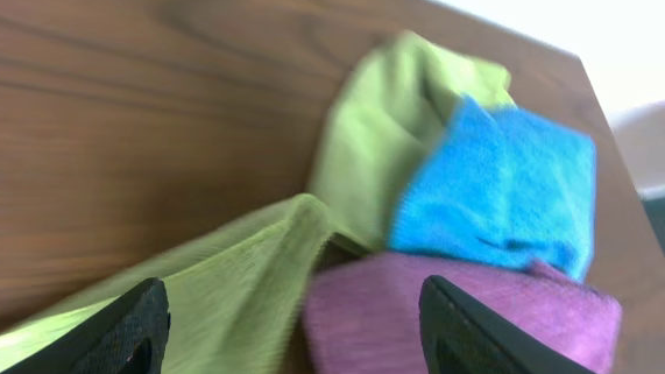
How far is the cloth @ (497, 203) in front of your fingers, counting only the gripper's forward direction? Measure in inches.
Around 4.2 in forward.
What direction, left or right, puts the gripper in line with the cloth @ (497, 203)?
My answer: right.
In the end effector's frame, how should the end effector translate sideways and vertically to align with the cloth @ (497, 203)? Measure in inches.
Move the gripper 4.5 in right and 1.2 in down.
